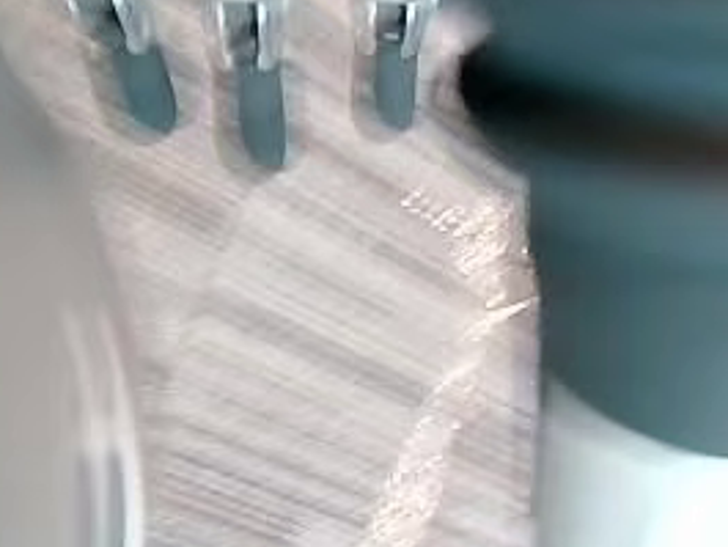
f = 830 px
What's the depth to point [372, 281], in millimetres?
694 mm.
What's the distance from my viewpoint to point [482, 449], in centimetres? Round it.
71 cm.
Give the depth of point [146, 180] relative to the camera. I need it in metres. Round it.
0.61 m.
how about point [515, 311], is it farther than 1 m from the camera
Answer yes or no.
No.
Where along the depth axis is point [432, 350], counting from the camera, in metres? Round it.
0.71 m.
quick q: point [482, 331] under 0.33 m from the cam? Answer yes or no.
No.
